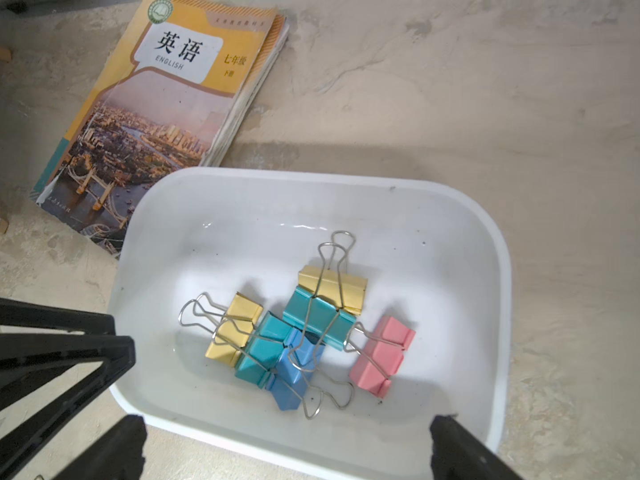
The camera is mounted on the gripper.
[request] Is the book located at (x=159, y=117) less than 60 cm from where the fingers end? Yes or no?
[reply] Yes
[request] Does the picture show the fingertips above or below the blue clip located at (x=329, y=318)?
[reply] Below
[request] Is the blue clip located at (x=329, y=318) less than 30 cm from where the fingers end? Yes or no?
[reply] Yes
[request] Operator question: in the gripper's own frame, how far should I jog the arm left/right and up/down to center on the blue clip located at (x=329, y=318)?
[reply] 3.0 cm to the right, 4.6 cm down
